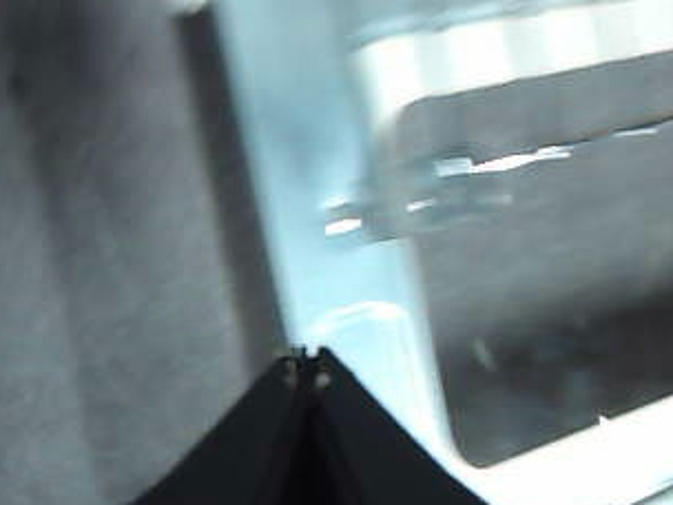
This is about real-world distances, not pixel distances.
[INFO] distance from the spot at (519, 249) to the spot at (83, 459): 13.2 centimetres
[INFO] sensor-to-spot at (501, 357) distance: 28.6 centimetres
[INFO] the spot at (519, 249) or the spot at (198, 207) farther away: the spot at (519, 249)
[INFO] the spot at (339, 395)-to-spot at (83, 459) depth gap: 12.2 centimetres
